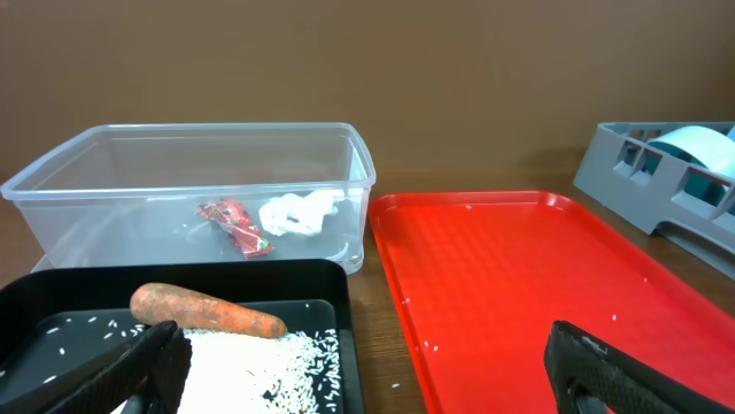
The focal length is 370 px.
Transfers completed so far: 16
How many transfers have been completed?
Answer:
16 transfers
How far must the jaws travel forward to reach the level of the carrot at pixel 207,311? Give it in centimetres. Return JSON.
Answer:
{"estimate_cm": 16.0}
In the left-right direction, how far is the carrot at pixel 207,311 from the fingers? Give it in centimetres. Return JSON. Count left as positive.
Answer:
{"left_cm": 12.9}
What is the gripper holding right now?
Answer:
Nothing, it looks empty.
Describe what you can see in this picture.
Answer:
A carrot lies in a black tray with scattered white grains, next to a red tray, with a clear plastic bin and a grey rack behind them.
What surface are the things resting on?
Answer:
They are on a brown wooden tabletop.
